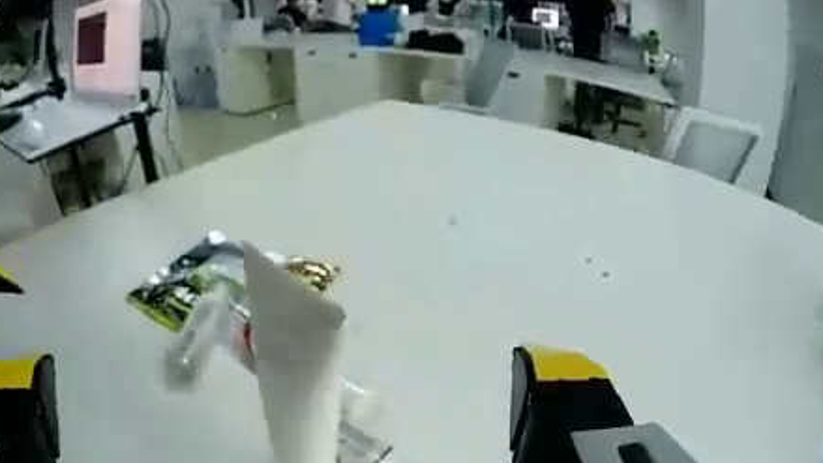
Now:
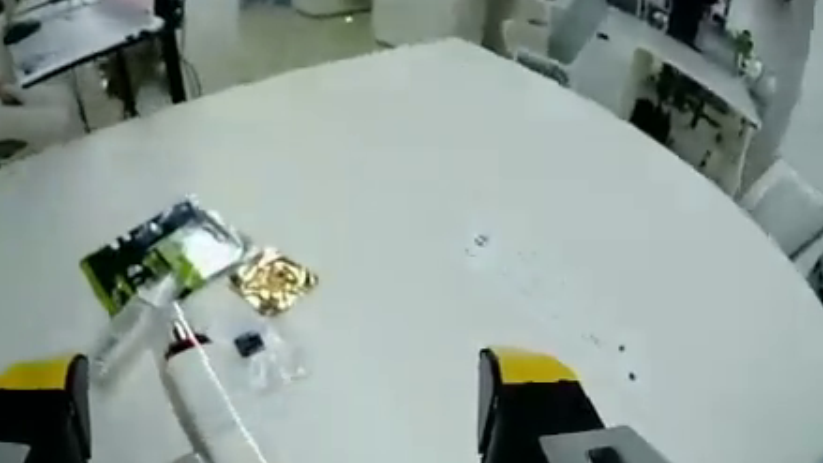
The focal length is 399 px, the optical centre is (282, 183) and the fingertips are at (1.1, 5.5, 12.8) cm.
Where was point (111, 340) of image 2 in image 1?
[190, 332]
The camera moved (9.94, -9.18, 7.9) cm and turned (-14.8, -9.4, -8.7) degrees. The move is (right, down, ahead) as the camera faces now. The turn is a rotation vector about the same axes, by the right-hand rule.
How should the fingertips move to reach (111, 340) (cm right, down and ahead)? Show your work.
In image 1: (190, 332)
Lens distortion: too large to triangulate
Depth by eye ≈ 28.0 cm
Right of the camera ≈ -13.7 cm
Down from the camera ≈ 12.6 cm
Offset = (right, down, depth) − fingertips = (-13.7, 12.6, 28.0) − (1.1, 5.5, 12.8) = (-14.8, 7.1, 15.2) cm
Between the fingers? no
